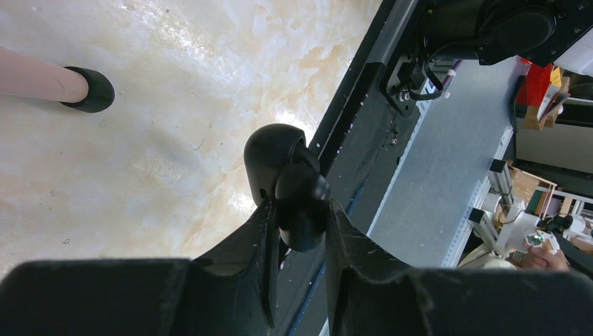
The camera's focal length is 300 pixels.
the spot at (312, 136) depth value: 10.8 inches
the spot at (409, 31) camera depth: 12.6 inches
the spot at (471, 38) or the spot at (401, 180) in front: The spot at (471, 38)
depth reading for the spot at (331, 178): 12.0 inches
estimated depth of the spot at (303, 194): 4.7 inches
viewer distance to the spot at (217, 248): 3.5 inches
